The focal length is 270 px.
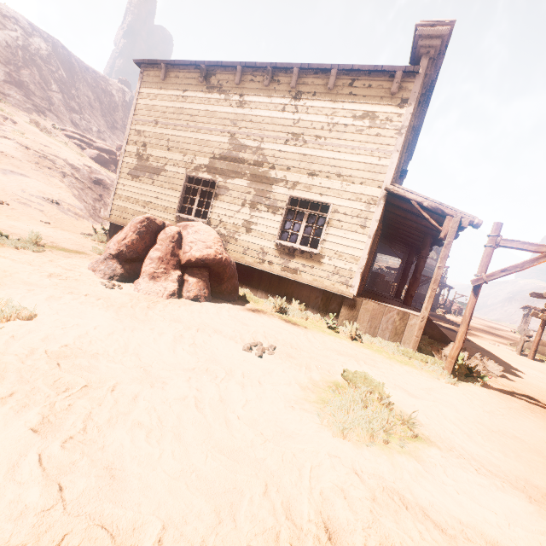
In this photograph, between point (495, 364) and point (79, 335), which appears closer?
point (79, 335)

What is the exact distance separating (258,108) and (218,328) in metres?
7.51

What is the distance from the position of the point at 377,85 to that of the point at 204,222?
656 cm

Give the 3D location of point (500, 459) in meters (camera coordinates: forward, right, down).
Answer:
(3.12, 2.60, 2.13)

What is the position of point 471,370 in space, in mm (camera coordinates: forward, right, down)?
(5820, 4229, 2083)

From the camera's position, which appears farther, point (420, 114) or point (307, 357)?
point (420, 114)

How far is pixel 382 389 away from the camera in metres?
3.96

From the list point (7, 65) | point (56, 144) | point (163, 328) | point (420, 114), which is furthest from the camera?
point (7, 65)

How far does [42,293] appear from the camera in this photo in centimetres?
415

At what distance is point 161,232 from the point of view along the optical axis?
21.4 feet

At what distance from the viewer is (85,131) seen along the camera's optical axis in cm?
3947

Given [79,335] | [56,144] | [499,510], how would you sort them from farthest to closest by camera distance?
[56,144]
[79,335]
[499,510]

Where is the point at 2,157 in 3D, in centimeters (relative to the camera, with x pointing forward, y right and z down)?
(1620, -1608, -686)

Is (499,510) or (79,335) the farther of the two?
(79,335)

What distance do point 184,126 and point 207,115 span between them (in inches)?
38.8

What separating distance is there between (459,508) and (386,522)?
0.78m

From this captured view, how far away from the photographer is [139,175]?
10.5 m

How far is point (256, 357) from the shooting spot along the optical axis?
3.99 meters

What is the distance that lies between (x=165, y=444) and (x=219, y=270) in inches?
198

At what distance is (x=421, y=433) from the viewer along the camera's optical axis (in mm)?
3170

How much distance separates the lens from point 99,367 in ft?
8.87

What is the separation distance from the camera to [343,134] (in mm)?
7910

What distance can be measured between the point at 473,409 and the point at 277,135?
836cm
